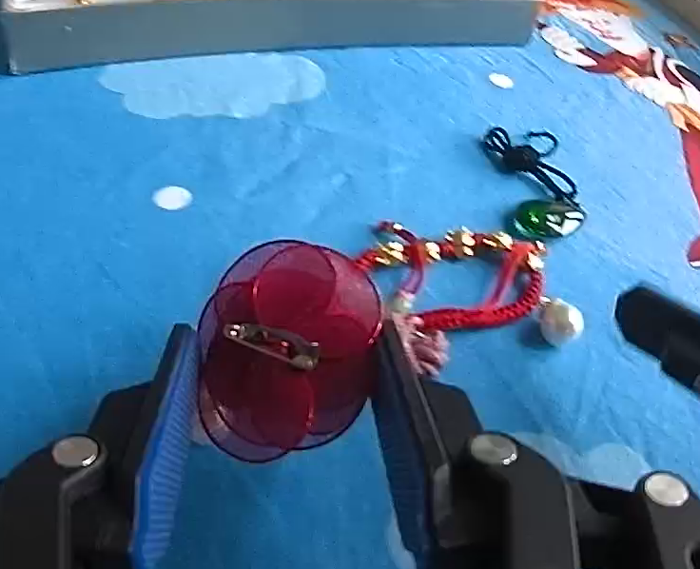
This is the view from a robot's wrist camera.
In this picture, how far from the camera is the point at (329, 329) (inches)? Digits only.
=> 4.5
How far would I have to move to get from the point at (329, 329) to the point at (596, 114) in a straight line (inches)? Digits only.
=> 9.2
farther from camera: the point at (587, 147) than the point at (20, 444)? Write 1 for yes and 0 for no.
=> 1
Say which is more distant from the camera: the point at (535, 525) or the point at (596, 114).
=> point at (596, 114)
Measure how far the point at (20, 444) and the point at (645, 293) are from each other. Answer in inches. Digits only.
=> 6.6
